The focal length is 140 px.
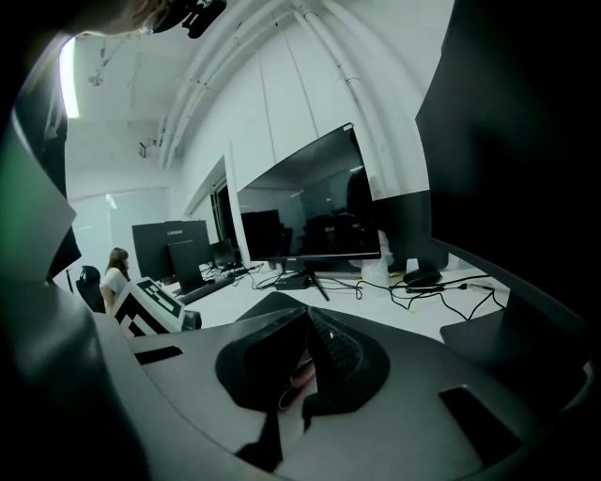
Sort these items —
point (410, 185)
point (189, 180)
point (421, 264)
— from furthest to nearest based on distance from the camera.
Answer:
point (189, 180), point (410, 185), point (421, 264)

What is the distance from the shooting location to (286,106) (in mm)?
662

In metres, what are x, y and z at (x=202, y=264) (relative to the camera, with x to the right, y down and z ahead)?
(-0.759, 0.189, 0.907)

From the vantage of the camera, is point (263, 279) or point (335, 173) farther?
point (263, 279)

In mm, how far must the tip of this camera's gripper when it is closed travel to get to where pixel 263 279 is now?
629

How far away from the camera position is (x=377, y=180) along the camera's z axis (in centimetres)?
44.6

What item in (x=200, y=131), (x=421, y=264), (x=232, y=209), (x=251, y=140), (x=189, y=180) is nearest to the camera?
(x=421, y=264)

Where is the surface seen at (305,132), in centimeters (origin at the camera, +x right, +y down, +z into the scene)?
(0.0, -54.5, 63.5)

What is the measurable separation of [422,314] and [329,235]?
0.299 meters

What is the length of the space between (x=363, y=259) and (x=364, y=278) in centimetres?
5.4

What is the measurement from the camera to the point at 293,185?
45.0cm

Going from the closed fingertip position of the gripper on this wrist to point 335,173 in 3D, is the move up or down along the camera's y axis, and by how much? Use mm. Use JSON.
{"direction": "up", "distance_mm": 228}

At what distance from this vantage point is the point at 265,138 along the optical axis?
0.795 metres

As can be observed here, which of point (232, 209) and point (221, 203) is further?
point (221, 203)

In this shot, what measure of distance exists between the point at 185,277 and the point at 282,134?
1020 millimetres

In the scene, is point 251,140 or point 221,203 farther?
point 221,203

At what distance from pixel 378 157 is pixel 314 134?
360 millimetres

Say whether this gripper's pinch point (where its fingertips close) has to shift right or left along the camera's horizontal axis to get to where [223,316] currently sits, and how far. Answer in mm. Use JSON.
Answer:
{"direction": "left", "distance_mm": 258}

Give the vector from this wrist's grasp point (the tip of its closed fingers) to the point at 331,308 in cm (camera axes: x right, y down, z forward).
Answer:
(7.2, 12.6, 23.5)

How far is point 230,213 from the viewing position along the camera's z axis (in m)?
1.591

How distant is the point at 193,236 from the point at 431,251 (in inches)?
49.10

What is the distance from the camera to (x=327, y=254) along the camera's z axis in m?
0.422

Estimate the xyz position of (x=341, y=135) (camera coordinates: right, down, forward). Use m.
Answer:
(0.094, -0.273, 0.323)

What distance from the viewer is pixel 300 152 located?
1.338 feet

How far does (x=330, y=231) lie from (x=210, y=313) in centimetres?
49.2

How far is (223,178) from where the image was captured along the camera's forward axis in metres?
1.461

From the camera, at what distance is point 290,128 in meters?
0.678
